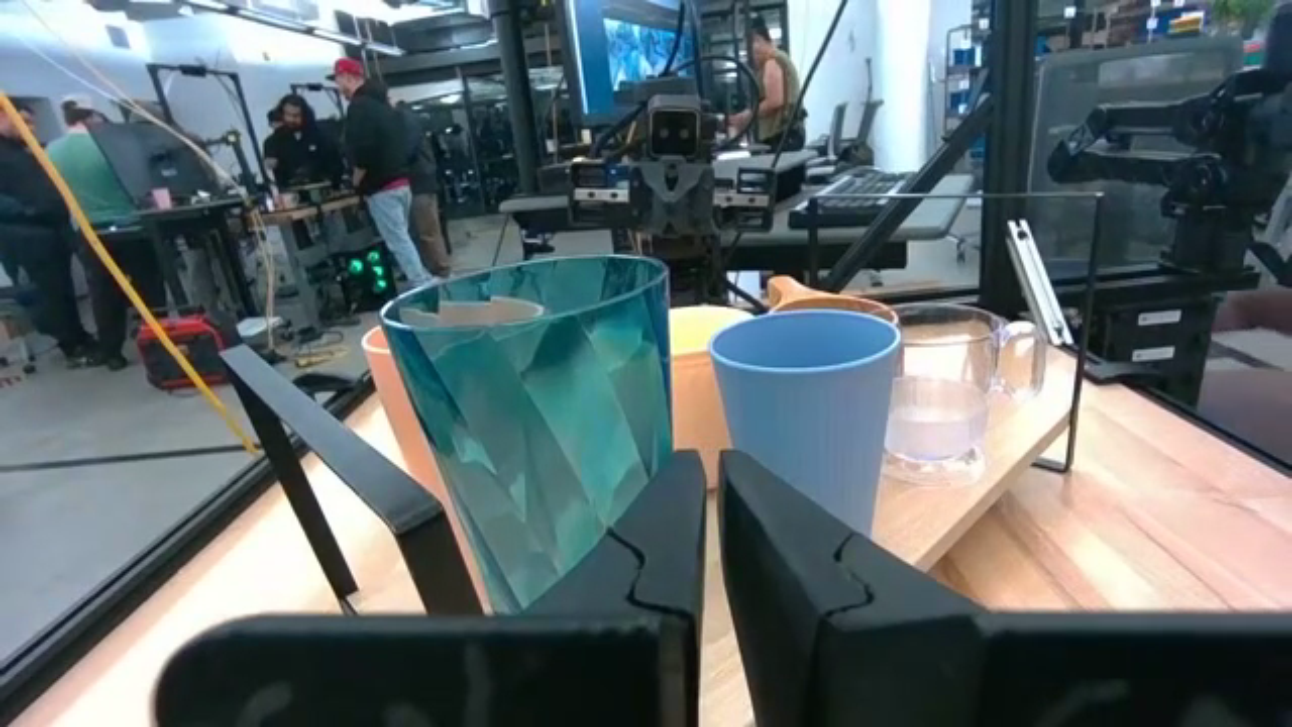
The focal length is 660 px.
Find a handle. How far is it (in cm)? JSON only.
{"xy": [1020, 342], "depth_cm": 34.9}
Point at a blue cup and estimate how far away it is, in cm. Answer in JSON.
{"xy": [796, 410], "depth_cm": 25.7}
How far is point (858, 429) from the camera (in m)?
0.26
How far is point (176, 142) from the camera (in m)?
3.86
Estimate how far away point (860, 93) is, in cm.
394.1
